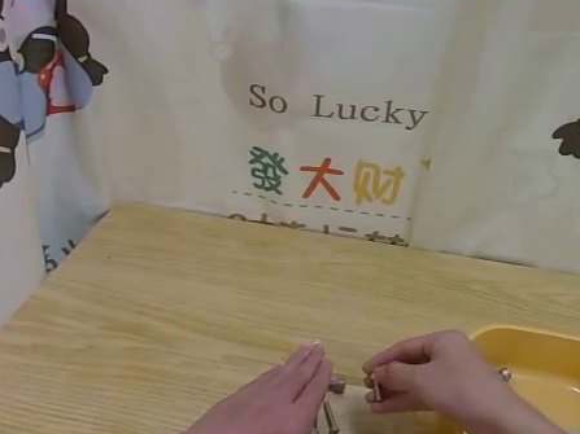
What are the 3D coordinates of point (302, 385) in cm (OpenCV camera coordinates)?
(1.2, 15.2, 51.0)

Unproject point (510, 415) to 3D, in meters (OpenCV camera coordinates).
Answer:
(0.150, 0.149, 0.409)

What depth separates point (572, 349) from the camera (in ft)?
1.772

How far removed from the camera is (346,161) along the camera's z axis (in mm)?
729

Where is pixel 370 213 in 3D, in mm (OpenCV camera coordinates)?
(105, -5, 766)

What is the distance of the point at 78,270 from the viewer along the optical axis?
0.740 m

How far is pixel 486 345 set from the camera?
0.573 metres

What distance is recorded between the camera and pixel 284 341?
0.647 m

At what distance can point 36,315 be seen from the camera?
68.2cm

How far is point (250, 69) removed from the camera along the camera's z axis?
68.7 centimetres

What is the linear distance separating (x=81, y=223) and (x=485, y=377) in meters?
0.591

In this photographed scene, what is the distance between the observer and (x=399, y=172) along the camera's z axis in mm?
726

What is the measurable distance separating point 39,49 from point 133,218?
0.270m

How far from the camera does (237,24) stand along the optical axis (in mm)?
660
